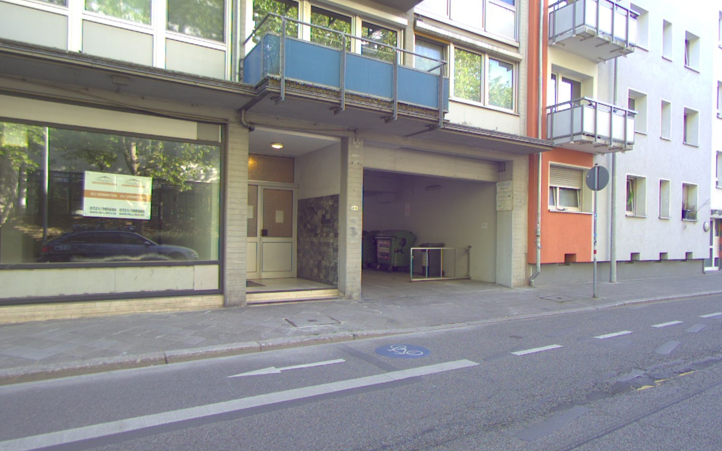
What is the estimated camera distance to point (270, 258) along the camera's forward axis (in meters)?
11.1

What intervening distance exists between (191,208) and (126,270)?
2.88m

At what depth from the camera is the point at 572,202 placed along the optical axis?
47.0 ft

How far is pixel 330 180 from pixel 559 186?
7871mm

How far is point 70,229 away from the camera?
18383 millimetres

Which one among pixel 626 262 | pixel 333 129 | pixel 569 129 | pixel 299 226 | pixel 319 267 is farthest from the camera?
pixel 626 262

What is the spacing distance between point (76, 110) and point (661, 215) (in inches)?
714

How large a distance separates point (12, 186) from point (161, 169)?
3.41 m

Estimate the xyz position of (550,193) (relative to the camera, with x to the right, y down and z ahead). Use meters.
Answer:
(5.68, -0.92, 13.51)

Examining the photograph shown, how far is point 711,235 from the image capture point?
19.5 meters

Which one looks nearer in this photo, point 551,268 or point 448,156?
point 448,156

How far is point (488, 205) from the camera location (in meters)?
13.1

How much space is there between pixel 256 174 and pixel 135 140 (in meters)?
3.36

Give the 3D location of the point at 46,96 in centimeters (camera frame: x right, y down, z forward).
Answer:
(-484, -190, 662)

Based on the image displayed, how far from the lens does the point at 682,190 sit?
17.9 m

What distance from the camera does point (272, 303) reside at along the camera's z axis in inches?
328

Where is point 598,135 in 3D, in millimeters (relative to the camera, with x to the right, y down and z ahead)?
(7284, -2653, 13864)

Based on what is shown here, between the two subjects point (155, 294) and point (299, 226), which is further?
point (299, 226)

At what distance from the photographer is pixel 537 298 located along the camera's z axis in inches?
411

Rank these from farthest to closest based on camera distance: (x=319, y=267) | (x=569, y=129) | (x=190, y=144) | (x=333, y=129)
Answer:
1. (x=569, y=129)
2. (x=319, y=267)
3. (x=333, y=129)
4. (x=190, y=144)

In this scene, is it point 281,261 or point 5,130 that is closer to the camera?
point 5,130

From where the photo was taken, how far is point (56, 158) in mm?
12994

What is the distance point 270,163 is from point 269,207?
3.57 ft
